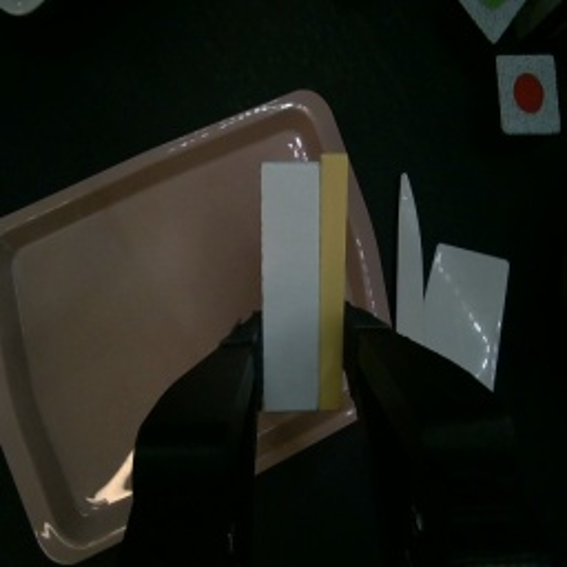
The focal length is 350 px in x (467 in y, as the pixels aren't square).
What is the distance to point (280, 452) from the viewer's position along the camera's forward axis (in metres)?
0.195

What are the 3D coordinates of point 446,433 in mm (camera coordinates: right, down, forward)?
(34, 23, 71)

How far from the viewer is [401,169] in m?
0.214

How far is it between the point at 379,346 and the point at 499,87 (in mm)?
169

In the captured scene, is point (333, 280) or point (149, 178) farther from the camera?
point (149, 178)

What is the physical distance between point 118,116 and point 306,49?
0.388 ft

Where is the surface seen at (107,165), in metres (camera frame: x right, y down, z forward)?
(-0.103, -0.053, 0.203)

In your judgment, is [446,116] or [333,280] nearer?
[333,280]

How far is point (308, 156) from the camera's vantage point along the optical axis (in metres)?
0.211

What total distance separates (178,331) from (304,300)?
0.103m

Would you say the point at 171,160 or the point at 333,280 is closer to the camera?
the point at 333,280

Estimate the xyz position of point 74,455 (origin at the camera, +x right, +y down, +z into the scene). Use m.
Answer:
(-0.116, 0.071, 0.192)

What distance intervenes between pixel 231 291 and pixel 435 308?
123mm

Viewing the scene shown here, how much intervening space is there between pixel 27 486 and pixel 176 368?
0.087 meters

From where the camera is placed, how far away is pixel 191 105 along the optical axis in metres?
0.209

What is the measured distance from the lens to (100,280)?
0.198 m

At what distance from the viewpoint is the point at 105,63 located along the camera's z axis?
0.207 metres

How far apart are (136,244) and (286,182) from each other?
0.121m

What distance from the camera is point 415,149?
21.6 cm

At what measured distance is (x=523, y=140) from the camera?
218mm

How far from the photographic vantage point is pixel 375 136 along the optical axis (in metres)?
0.215
